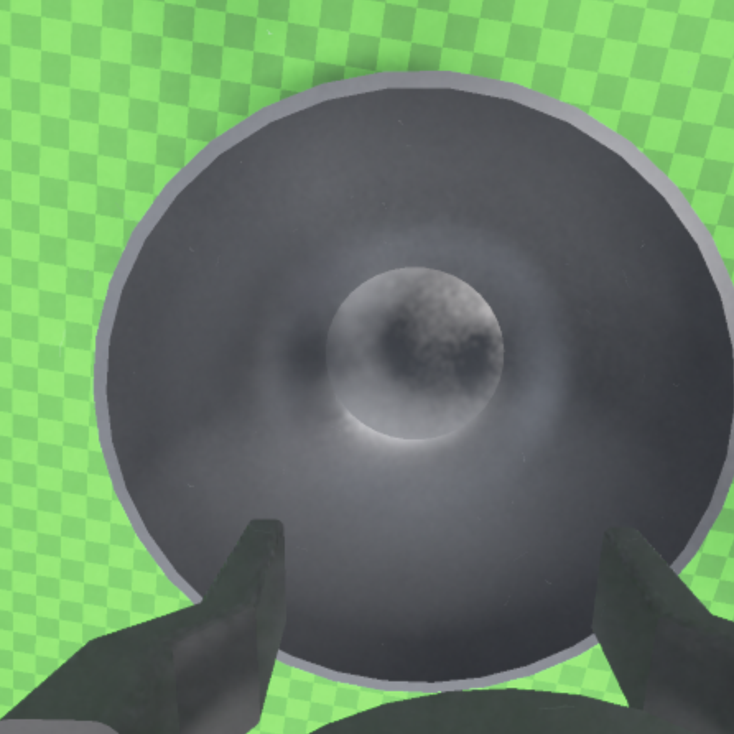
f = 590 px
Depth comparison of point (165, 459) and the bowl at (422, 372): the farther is the bowl at (422, 372).
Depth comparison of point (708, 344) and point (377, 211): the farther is point (377, 211).
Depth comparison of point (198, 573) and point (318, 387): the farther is point (318, 387).
